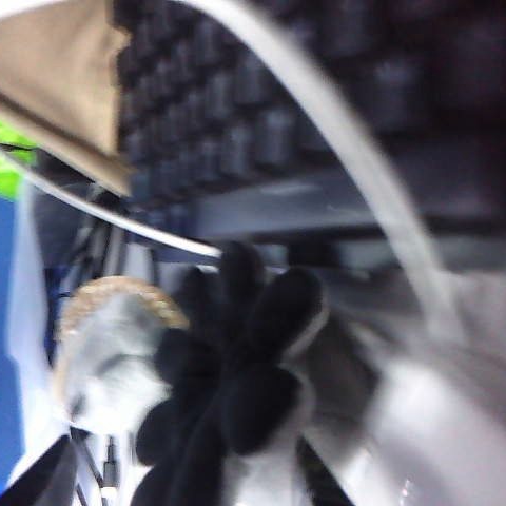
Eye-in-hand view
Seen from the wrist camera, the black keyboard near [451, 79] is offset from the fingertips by 4.7 centimetres right.
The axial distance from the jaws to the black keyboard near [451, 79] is 2.5 centimetres.
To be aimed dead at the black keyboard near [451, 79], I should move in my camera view up.
